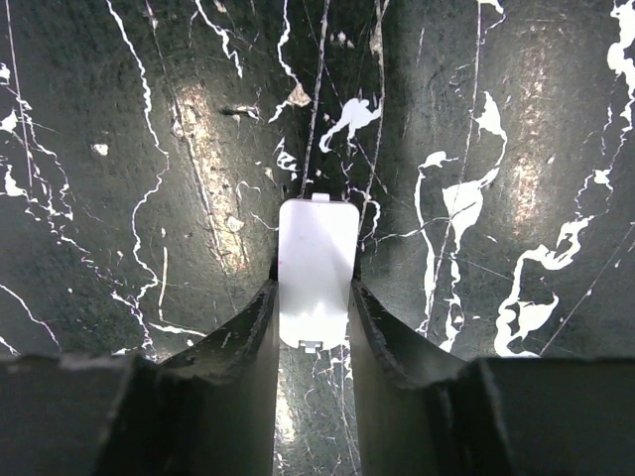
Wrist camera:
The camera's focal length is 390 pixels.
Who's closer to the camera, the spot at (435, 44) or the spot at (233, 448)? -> spot at (233, 448)
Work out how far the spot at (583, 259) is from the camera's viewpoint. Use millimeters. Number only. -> 144
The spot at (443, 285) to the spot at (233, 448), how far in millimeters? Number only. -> 107
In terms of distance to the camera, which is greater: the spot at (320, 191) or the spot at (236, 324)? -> spot at (320, 191)
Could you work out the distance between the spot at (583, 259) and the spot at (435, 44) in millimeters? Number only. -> 97
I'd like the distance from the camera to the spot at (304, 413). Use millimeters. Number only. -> 188
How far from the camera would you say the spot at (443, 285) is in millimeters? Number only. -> 150
